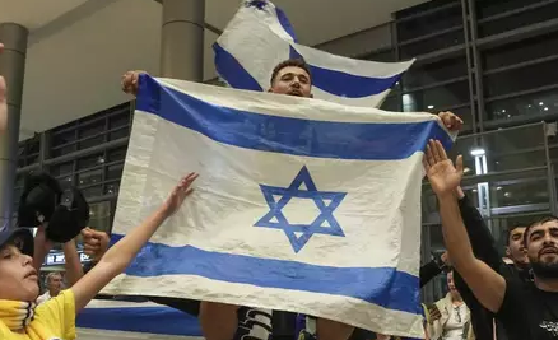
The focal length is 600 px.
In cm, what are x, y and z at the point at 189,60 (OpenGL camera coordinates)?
(-85, 103, -577)

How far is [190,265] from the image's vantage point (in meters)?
1.92

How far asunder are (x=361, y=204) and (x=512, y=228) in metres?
1.46

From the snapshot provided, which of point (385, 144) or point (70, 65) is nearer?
point (385, 144)

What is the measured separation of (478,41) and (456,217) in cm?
779

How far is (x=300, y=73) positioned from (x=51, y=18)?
6089mm

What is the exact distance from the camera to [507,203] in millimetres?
7375

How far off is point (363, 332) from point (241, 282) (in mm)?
1002

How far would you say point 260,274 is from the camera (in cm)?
187

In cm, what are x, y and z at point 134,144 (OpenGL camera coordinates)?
(-51, 9, -214)

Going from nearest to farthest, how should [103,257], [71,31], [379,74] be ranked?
[103,257] → [379,74] → [71,31]

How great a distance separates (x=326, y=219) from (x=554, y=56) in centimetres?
807

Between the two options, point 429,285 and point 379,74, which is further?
point 429,285

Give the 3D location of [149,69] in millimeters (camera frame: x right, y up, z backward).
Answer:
(-1953, 1516, -9245)

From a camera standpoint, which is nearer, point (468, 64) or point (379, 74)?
point (379, 74)

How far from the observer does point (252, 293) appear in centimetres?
180

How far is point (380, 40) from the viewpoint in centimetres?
970

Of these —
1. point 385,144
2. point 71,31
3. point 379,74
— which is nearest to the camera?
point 385,144

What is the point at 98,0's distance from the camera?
7.32 meters

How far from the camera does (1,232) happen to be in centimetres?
156

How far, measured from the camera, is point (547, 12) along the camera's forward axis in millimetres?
8895

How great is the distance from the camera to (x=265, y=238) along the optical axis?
1974mm

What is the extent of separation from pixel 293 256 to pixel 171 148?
0.61 m
